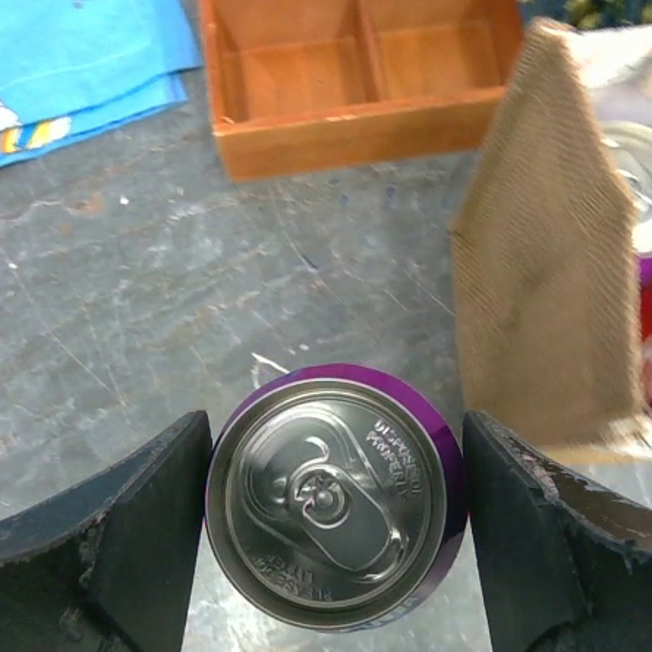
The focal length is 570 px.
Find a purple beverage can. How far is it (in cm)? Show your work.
Location: (334, 498)
Edges: (335, 364), (335, 629)
Size in pixels = 629 − 364 = 265 px
Actual size ≈ 5.8 cm
Depth = focal length × actual size ÷ size in pixels = 570 × 5.8 ÷ 265 = 12.5 cm
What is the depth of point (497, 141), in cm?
22.9
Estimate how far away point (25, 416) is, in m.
0.305
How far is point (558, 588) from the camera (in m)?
0.082
